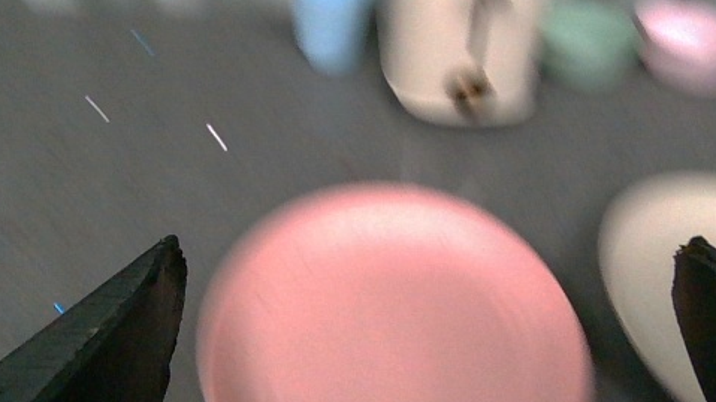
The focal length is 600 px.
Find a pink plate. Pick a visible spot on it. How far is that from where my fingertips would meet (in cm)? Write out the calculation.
Where the fingertips would meet: at (427, 260), depth ≈ 10.2 cm
Pink plate: at (386, 341), depth ≈ 37.1 cm
Forward = object depth - fingertip depth = 37.1 - 10.2 = 26.9 cm
Right of the fingertips ≈ -0.2 cm
Down from the fingertips ≈ 10.8 cm
Distance = √(forward² + right² + down²) = √(26.9² + (-0.2)² + 10.8²) = 29.0 cm
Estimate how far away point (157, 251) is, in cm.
9.3
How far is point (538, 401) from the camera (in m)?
0.344
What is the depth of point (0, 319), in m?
0.365
